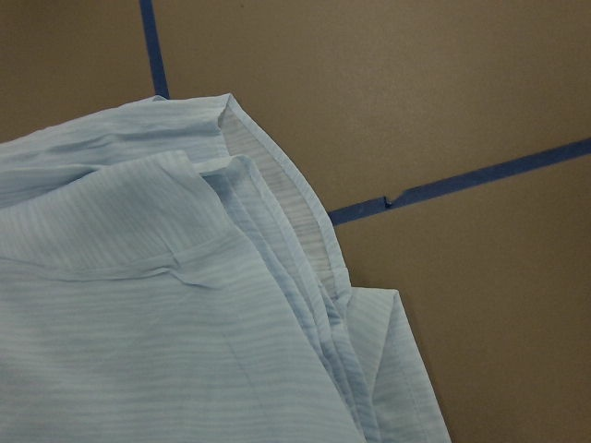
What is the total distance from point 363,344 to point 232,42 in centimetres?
23.5

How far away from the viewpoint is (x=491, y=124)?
0.903ft

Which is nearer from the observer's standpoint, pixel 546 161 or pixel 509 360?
pixel 509 360

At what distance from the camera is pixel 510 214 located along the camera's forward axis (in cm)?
25.5

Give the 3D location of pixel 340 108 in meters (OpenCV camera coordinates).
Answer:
(0.030, -0.076, 0.292)

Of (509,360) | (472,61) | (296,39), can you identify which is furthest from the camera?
(296,39)

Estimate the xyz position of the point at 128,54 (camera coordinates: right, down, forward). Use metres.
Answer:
(-0.129, -0.127, 0.328)

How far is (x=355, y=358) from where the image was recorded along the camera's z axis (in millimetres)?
237

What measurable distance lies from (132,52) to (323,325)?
25.1 cm

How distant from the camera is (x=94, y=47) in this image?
33.4 centimetres

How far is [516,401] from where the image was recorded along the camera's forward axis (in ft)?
0.729

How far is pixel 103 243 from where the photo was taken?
26.8cm

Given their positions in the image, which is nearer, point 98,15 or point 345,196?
point 345,196

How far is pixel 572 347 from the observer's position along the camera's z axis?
22.8 cm

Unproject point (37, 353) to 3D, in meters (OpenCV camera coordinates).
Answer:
(-0.156, 0.081, 0.256)

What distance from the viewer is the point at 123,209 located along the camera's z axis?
266mm

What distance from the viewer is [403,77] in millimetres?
294

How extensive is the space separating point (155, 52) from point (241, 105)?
8.7cm

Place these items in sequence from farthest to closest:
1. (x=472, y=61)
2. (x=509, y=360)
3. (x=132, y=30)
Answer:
(x=132, y=30)
(x=472, y=61)
(x=509, y=360)

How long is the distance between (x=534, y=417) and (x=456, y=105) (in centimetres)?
18.9

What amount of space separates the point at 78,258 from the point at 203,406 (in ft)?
0.397

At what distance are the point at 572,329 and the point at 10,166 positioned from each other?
368 mm

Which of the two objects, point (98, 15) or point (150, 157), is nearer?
point (150, 157)
